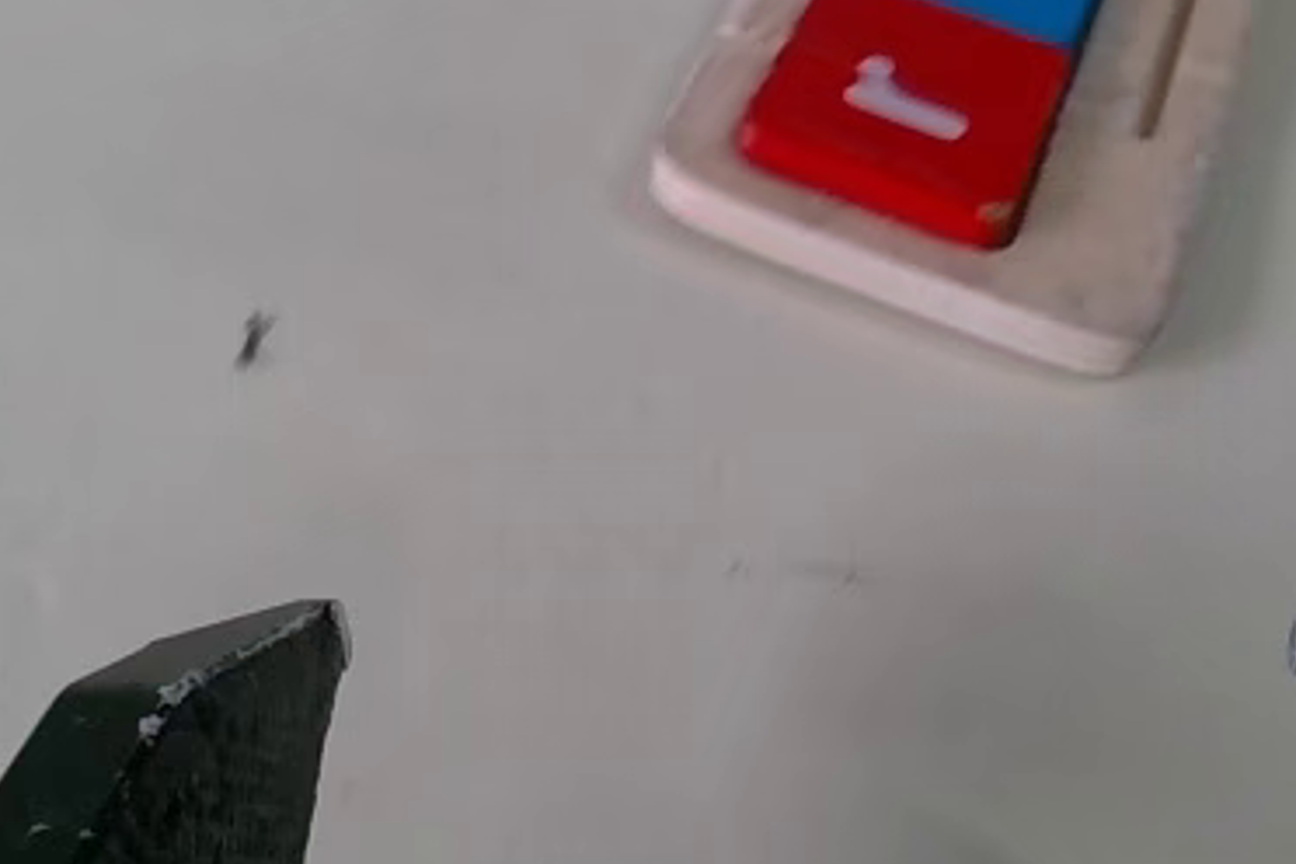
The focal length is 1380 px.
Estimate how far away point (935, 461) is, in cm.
14.6
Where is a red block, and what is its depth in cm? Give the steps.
Location: (897, 106)
Edges: (774, 64), (1040, 157)
Span in the image = √((1040 - 774)² + (157 - 64)²) = 282 px
Actual span ≈ 3.2 cm
Depth = focal length · actual span / span in the image = 1380 · 3.2 / 282 = 15.7 cm
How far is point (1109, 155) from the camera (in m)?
0.160
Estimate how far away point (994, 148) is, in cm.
15.4
